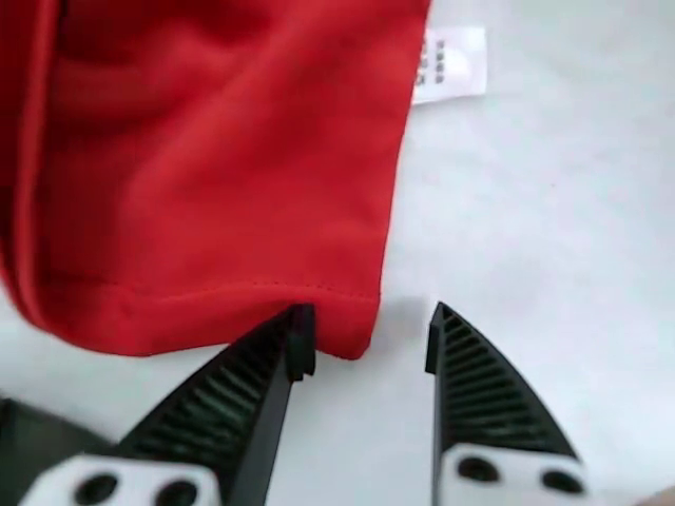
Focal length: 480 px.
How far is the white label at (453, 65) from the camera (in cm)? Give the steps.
Physical span ≈ 1.5 cm
Endpoints: (419, 65), (487, 65)
Span in the image = 487 - 419 = 68 px
Depth = focal length · physical span / span in the image = 480 · 1.5 / 68 = 10.6 cm
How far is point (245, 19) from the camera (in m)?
0.100
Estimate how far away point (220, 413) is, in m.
0.090
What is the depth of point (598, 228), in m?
0.120
